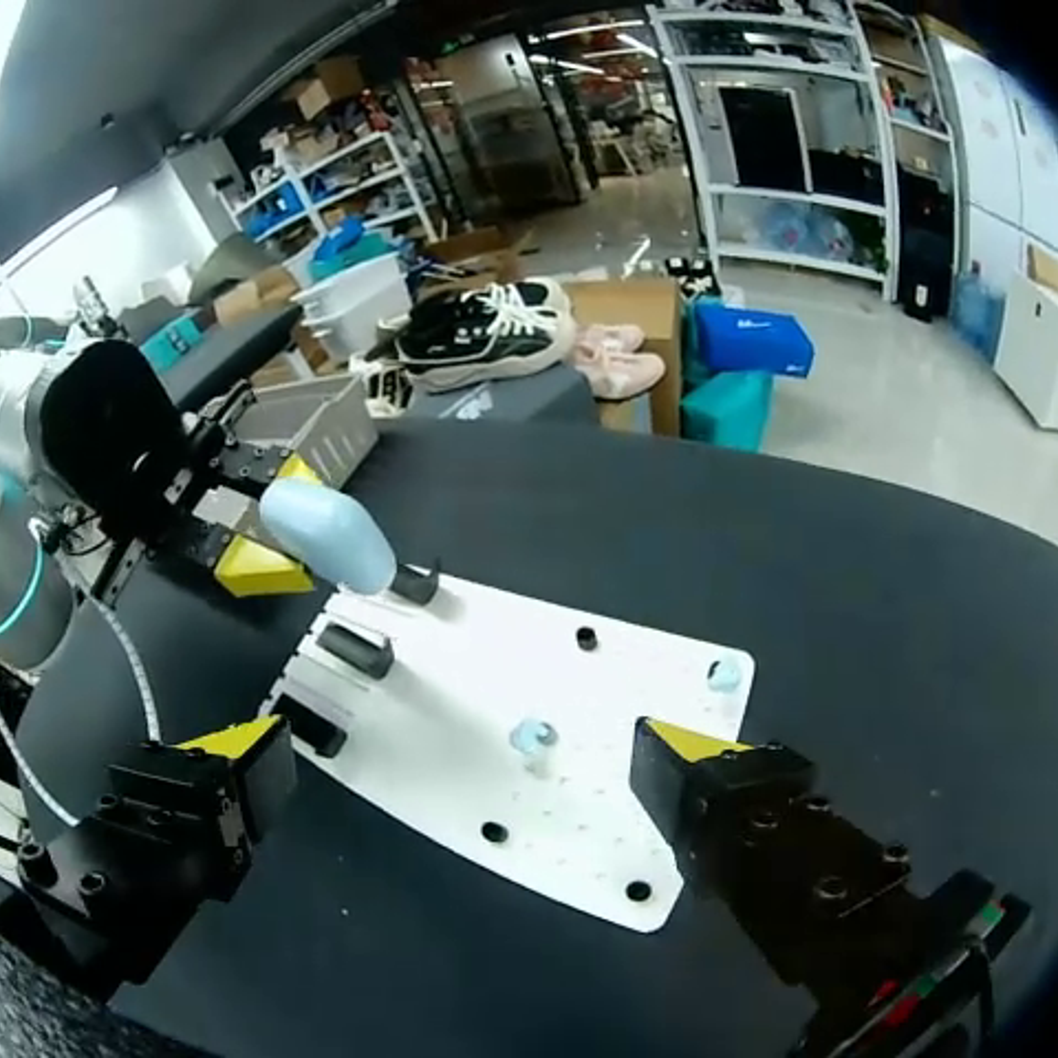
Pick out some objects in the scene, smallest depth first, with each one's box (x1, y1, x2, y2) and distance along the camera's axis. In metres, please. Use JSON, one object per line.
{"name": "light blue plastic piece", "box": [708, 659, 743, 692], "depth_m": 0.216}
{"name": "white perforated board", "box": [262, 575, 754, 932], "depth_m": 0.248}
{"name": "gray plastic crate", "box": [236, 375, 377, 489], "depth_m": 0.429}
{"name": "black white sneaker", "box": [397, 287, 575, 392], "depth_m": 0.691}
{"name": "pink shoe", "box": [571, 346, 666, 401], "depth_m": 0.771}
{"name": "pink shoe", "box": [577, 324, 646, 355], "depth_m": 0.846}
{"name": "blue box", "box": [694, 300, 813, 377], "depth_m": 0.978}
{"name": "teal box", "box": [681, 373, 774, 452], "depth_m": 0.978}
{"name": "cardboard box", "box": [564, 278, 683, 439], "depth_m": 0.981}
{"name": "cardboard box", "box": [214, 267, 300, 326], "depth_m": 1.935}
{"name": "cardboard box", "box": [421, 227, 522, 298], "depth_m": 2.267}

